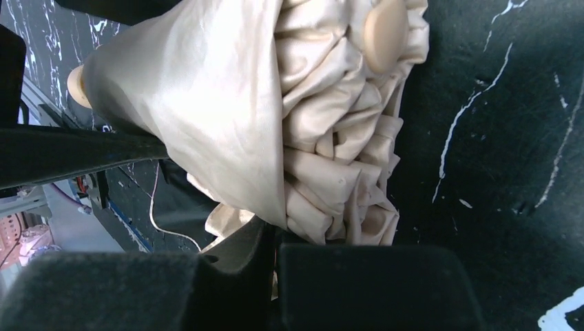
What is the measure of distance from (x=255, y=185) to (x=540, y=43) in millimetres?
84

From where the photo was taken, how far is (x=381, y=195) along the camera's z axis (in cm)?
9.4

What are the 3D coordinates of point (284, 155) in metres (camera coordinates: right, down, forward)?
(-0.002, -0.003, 0.077)

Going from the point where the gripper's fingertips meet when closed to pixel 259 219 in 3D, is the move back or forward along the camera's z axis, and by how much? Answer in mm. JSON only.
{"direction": "back", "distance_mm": 43}

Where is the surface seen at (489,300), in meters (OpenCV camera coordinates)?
(0.020, 0.014, 0.030)

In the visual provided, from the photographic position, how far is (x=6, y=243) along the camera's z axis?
2.313ft

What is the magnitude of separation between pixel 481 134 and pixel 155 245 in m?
0.298

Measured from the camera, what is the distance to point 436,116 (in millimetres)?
99

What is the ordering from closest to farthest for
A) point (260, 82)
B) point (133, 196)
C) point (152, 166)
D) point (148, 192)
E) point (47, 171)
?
point (260, 82) → point (47, 171) → point (152, 166) → point (148, 192) → point (133, 196)

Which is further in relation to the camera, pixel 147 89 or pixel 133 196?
pixel 133 196

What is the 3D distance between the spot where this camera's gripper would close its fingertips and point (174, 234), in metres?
0.152

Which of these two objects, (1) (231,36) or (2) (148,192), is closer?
(1) (231,36)

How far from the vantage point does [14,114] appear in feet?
0.397

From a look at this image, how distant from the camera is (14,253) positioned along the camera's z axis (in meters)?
0.719

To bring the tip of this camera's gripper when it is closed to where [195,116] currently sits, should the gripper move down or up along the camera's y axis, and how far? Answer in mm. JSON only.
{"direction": "up", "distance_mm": 31}

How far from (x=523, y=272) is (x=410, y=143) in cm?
5.5

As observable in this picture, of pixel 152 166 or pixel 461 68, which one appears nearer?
pixel 461 68

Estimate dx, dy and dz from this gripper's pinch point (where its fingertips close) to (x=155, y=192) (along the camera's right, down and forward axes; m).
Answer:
(-0.112, 0.004, 0.111)

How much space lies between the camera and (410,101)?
0.103m

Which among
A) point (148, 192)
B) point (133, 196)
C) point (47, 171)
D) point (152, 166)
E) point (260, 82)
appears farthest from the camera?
point (133, 196)

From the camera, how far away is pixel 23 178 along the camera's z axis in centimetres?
8.3

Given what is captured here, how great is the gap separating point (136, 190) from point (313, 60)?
11.05 inches

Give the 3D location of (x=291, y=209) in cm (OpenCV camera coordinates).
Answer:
(0.0, 1.1, 8.3)

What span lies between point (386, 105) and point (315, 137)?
0.90 inches

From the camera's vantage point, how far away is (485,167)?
0.094m

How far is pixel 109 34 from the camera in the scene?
232 mm

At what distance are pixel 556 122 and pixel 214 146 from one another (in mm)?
93
